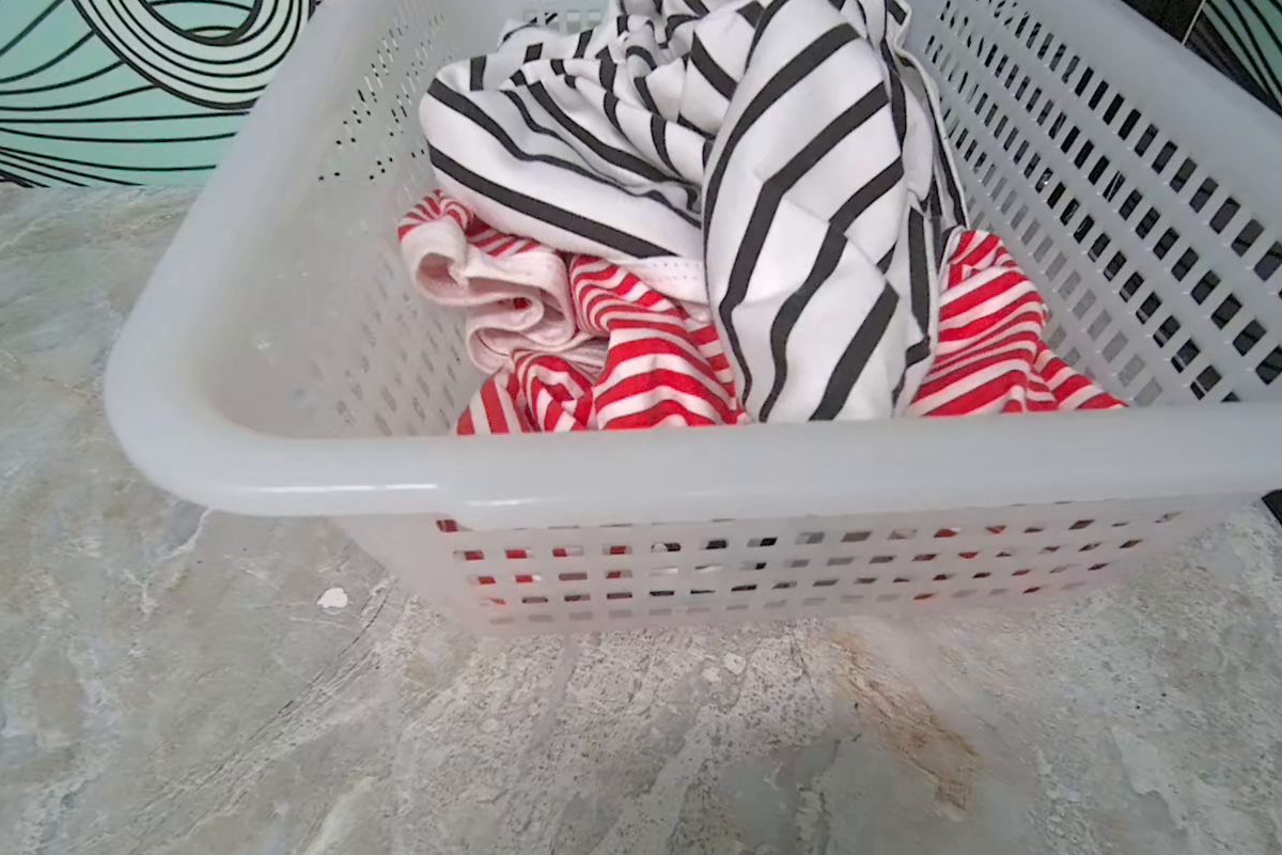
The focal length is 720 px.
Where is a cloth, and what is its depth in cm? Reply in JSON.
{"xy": [786, 214], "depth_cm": 19.1}
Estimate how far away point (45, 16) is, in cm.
34.9
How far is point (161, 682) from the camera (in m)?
0.201
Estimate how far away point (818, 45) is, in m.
0.201
